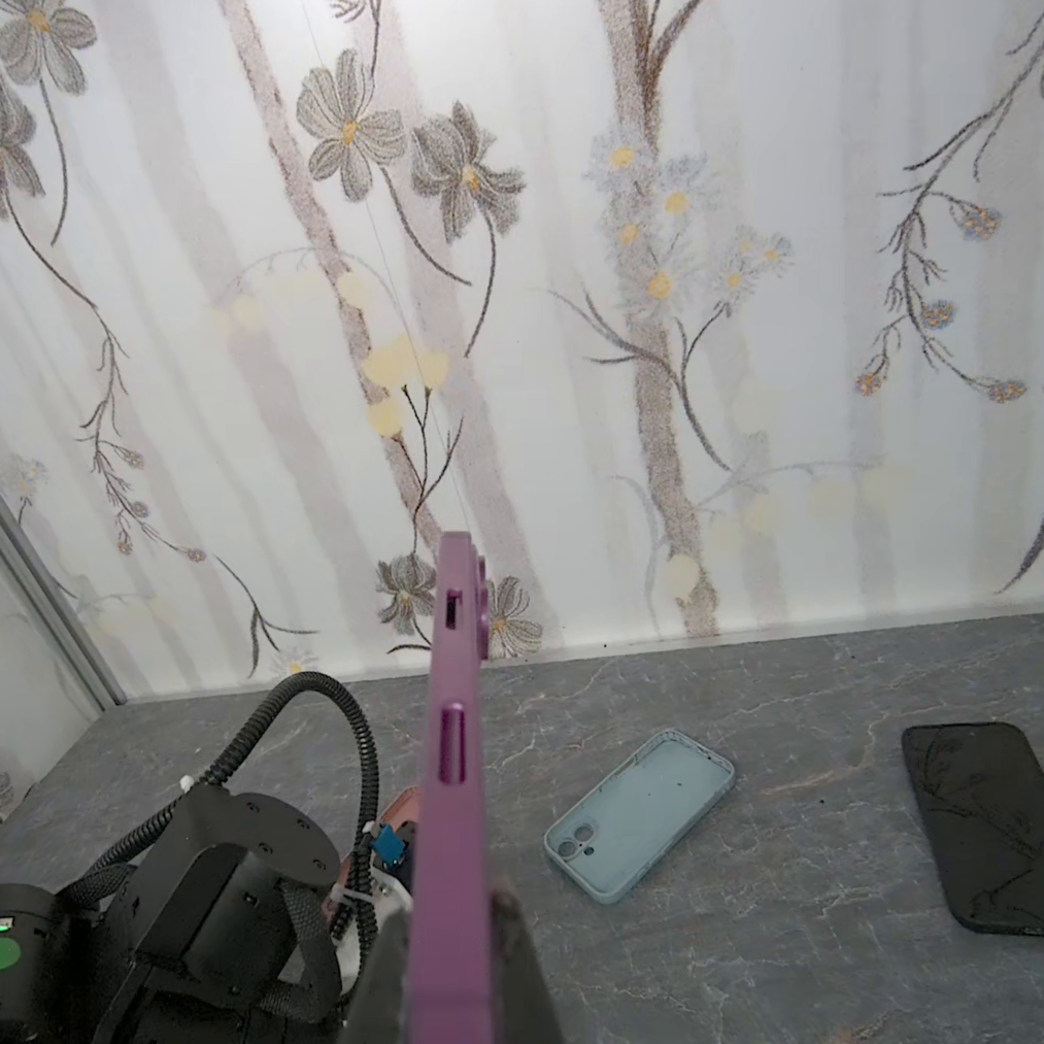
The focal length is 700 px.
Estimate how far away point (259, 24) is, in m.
0.579
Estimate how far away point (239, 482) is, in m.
0.800
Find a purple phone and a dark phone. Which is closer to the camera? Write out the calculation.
Purple phone: pixel (448, 1000), depth ≈ 6.9 cm
Dark phone: pixel (1018, 883), depth ≈ 41.2 cm
Depths: 6.9 < 41.2
Closer to the camera: purple phone
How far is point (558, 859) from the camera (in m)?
0.528
